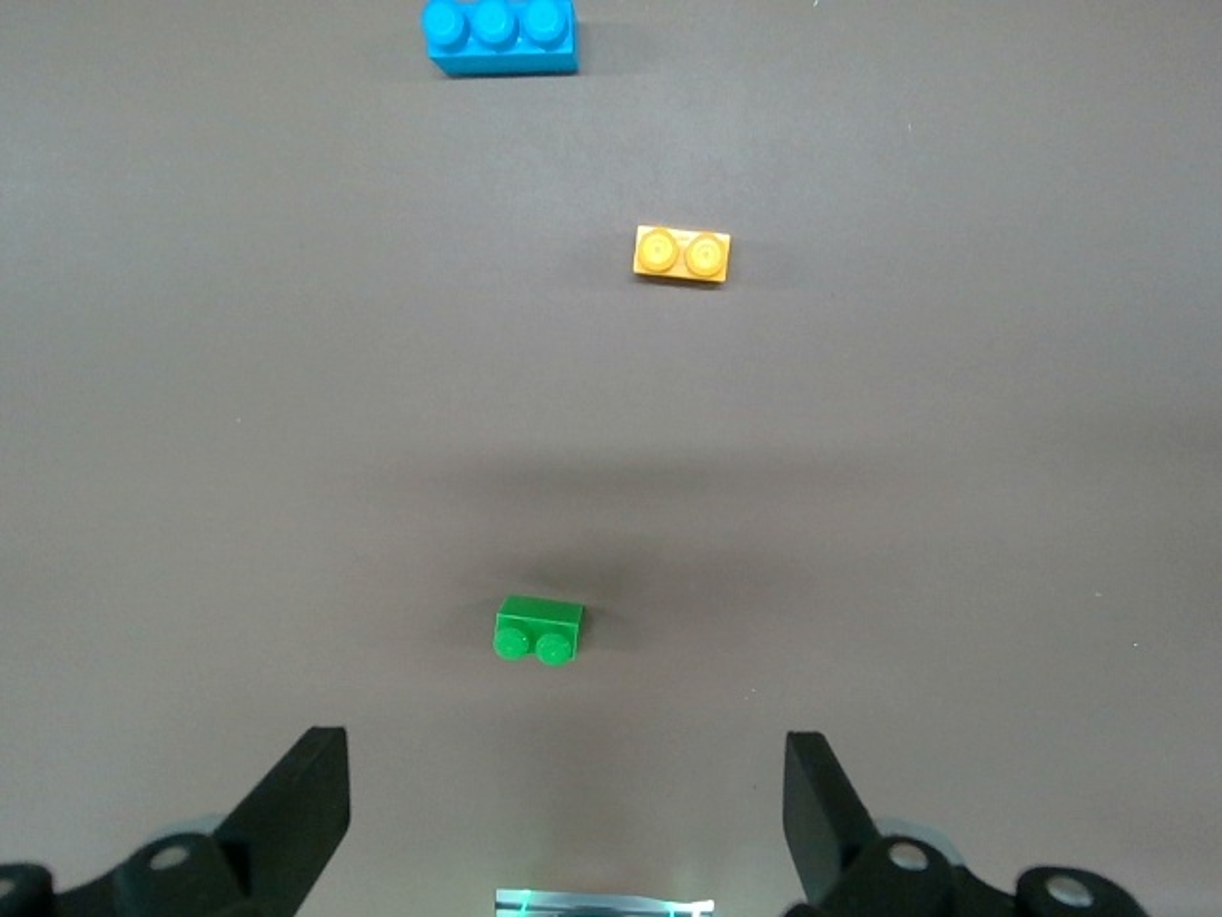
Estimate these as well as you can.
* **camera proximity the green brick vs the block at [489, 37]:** The block.
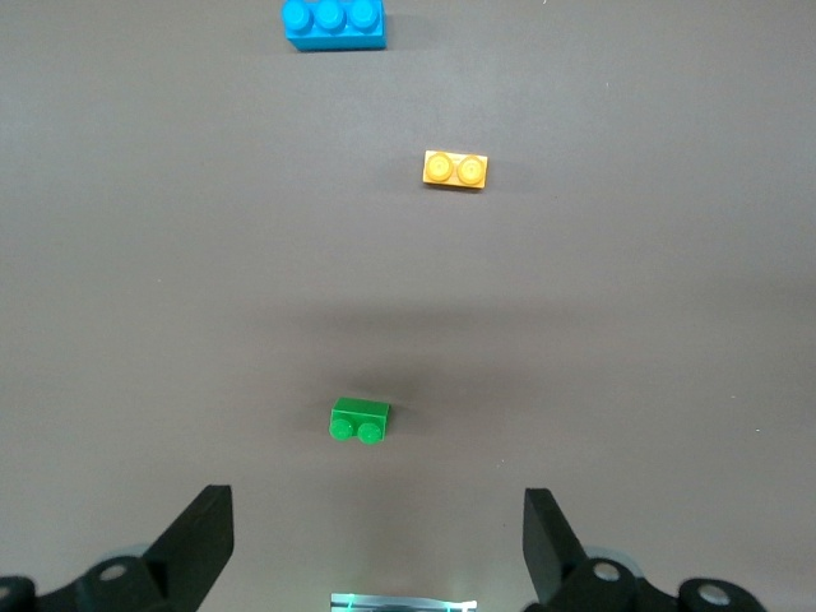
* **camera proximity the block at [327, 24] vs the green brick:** The block.
